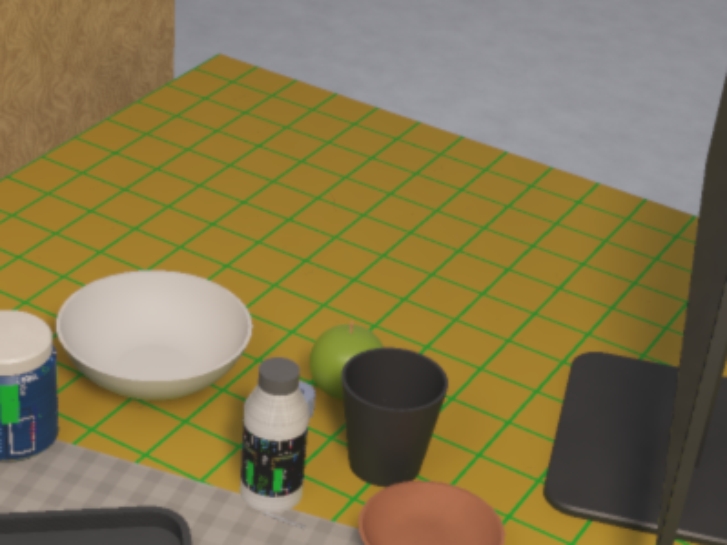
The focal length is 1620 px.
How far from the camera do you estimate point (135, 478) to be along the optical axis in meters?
1.239

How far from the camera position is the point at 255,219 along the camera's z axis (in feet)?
5.185

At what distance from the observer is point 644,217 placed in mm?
1646

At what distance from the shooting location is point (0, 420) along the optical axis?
121.2cm

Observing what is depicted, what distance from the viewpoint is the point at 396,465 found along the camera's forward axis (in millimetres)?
1241

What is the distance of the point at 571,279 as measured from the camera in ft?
5.037

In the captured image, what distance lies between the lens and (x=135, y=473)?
4.082 feet

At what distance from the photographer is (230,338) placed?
1.366 m

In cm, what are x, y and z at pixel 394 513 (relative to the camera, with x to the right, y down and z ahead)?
(2.3, 18.2, 121.9)

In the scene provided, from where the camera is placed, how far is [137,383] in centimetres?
126.8
